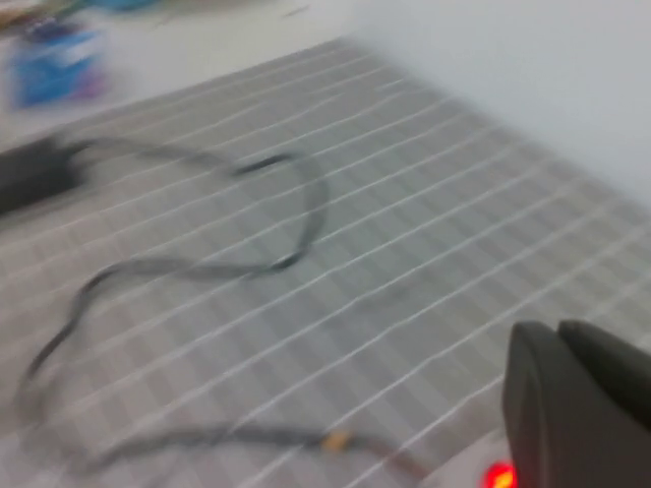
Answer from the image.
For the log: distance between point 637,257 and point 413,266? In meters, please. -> ~0.229 meters
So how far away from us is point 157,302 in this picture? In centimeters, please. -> ~61.9 centimeters
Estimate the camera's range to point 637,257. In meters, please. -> ~0.638 meters
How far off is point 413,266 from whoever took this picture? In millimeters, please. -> ~644 millimeters
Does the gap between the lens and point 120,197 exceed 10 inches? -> yep
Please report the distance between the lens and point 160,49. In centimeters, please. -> ~92.4 centimeters
